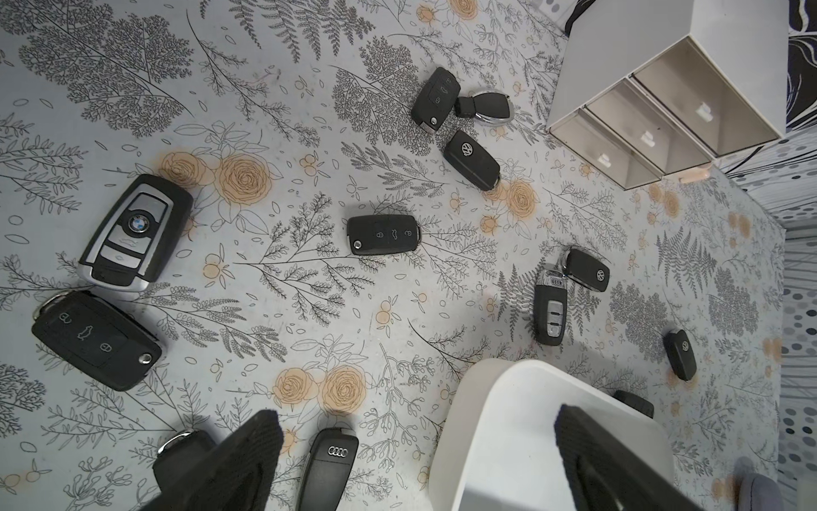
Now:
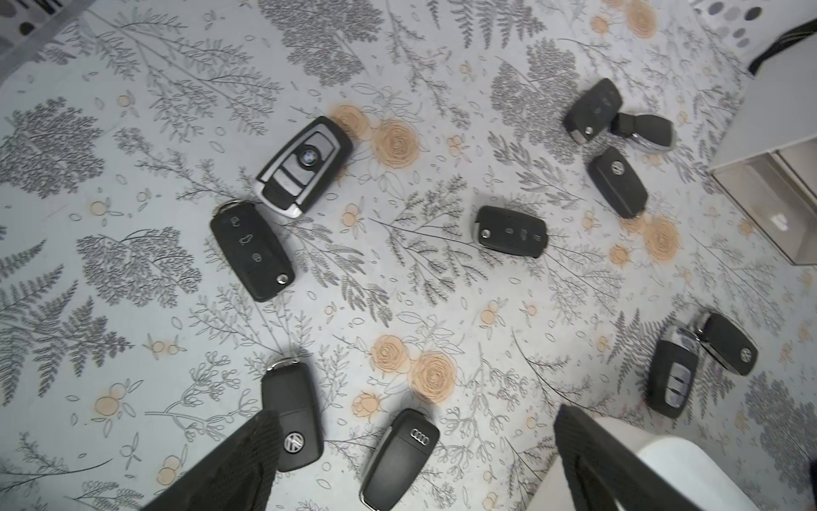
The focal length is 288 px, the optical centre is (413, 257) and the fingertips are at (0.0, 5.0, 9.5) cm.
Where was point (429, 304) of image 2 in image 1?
[322, 326]
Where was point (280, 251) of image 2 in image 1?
[137, 329]
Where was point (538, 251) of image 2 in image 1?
[415, 244]
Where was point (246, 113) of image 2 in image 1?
[45, 191]
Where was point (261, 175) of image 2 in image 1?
[85, 257]
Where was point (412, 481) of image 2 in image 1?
[343, 490]
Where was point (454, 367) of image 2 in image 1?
[361, 374]
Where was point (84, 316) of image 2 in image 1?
out of view
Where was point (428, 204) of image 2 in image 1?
[296, 230]
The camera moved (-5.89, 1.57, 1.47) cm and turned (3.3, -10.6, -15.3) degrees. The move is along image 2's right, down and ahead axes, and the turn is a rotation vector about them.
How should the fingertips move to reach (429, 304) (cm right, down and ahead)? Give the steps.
Same point in image 1: (322, 326)
Lens distortion: small
With the camera's turn undone = (322, 326) rotated by (-3.3, 10.6, 15.3) degrees = (360, 321)
Disparity in x = 360 - 429 = -69 px
Pixels from centre = 360 - 413 = -53 px
Depth = (focal length * move right - pixels from centre * move ahead) / disparity = (288 * (-5.89) - (-53) * 1.47) / (-69) = (-1696.32 - (-77.91)) / (-69) = -1618.41 / (-69) = 23.5 cm
Right of the camera: about 1.3 cm
Down from the camera: about 3.6 cm
From the fingertips = (right, down, depth) - fingertips = (1.3, 3.6, 23.5) - (0.0, 5.0, 9.5) = (1.3, -1.4, 14.0) cm
Is that point where the fingertips would close? no
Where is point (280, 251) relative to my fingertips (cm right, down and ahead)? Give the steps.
Same point in image 1: (137, 329)
Lens distortion: small
With the camera's turn undone = (137, 329) rotated by (-3.3, 10.6, 15.3) degrees = (213, 276)
Disparity in x = 213 - 280 = -67 px
Pixels from centre = 213 - 413 = -200 px
Depth = (focal length * move right - pixels from centre * move ahead) / disparity = (288 * (-5.89) - (-200) * 1.47) / (-67) = (-1696.32 - (-294)) / (-67) = -1402.32 / (-67) = 20.9 cm
Right of the camera = (x - centre x) * depth / focal length = (280 - 413) * 20.9 / 288 = -9.7 cm
Down from the camera = (y - centre y) * depth / focal length = (251 - 257) * 20.9 / 288 = -0.4 cm
From the fingertips = (right, down, depth) - fingertips = (-9.7, -0.4, 20.9) - (0.0, 5.0, 9.5) = (-9.7, -5.4, 11.4) cm
Is that point where the fingertips would close? no
